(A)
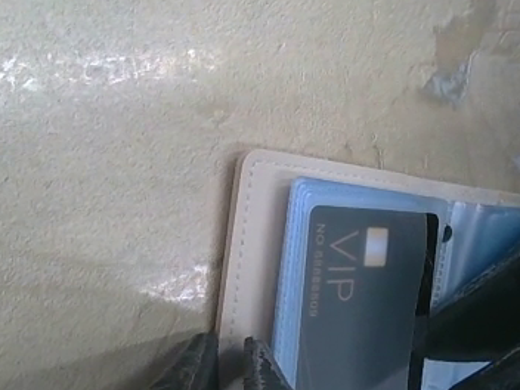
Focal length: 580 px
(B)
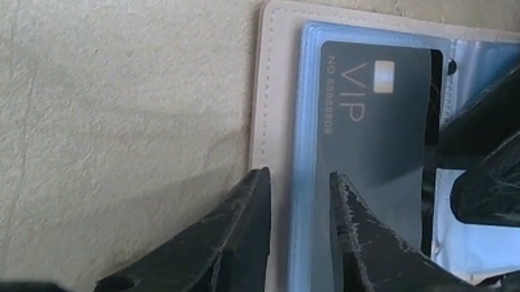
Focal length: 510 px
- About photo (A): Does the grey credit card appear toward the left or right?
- Right
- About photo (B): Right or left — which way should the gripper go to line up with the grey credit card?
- Right
